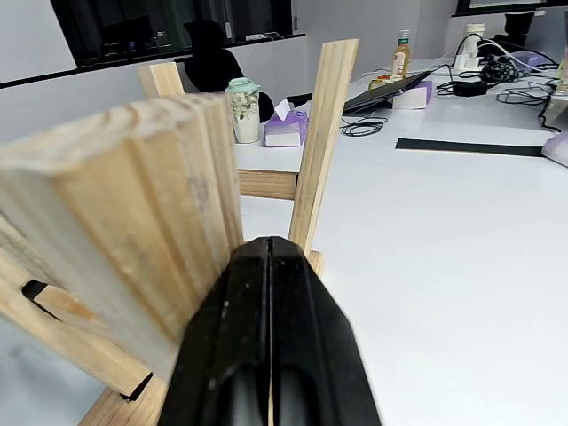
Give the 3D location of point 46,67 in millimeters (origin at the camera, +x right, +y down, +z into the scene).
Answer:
(-941, -665, 1085)

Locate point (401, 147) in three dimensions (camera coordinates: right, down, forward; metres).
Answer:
(0.284, -0.185, 0.612)

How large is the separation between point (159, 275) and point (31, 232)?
0.027 metres

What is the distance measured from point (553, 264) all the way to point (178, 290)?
0.408 metres

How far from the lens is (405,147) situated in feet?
2.002

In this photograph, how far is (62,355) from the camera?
0.180m

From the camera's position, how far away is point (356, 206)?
44.2 centimetres

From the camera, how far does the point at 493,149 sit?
0.554 meters

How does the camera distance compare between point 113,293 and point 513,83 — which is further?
point 513,83

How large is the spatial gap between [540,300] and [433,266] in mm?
97

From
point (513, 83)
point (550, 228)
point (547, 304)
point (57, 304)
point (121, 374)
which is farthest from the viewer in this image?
point (513, 83)

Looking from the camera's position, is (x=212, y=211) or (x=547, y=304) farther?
(x=547, y=304)

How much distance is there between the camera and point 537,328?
9.64 inches

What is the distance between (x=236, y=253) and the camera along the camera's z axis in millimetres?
86

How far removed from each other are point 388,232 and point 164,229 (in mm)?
364

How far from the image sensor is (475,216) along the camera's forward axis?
1.260 feet

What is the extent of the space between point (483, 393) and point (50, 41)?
164.4 centimetres

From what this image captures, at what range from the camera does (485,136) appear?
0.610 m

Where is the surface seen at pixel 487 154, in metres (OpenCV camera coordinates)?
(0.419, -0.147, 0.535)

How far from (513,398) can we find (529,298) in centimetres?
11.7

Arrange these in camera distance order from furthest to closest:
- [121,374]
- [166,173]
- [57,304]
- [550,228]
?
1. [550,228]
2. [121,374]
3. [57,304]
4. [166,173]

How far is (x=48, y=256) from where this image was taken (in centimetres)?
6.1
